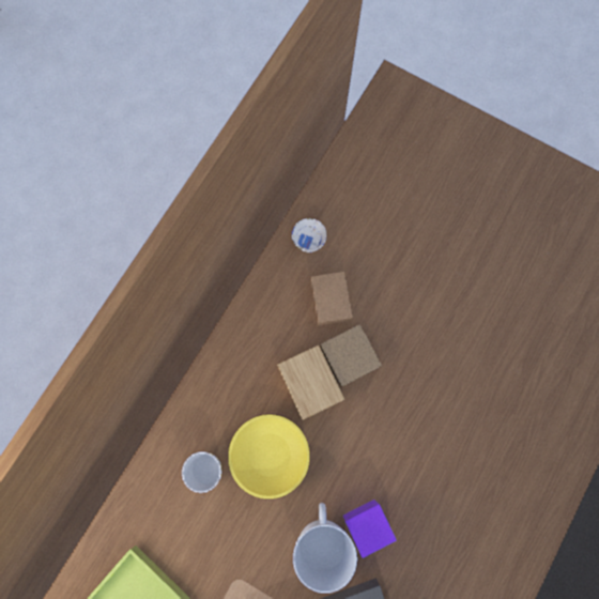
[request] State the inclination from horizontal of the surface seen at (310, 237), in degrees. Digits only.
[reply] 0
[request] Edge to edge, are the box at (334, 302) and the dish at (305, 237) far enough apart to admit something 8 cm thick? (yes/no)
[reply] no
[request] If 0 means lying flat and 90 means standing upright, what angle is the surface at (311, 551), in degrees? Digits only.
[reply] 0
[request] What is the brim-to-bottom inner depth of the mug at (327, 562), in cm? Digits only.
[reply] 9
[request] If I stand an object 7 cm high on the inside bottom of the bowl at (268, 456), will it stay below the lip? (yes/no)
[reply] no
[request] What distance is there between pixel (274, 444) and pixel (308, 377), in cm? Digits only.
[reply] 13
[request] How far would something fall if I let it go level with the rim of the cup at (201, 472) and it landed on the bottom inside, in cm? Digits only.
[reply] 5
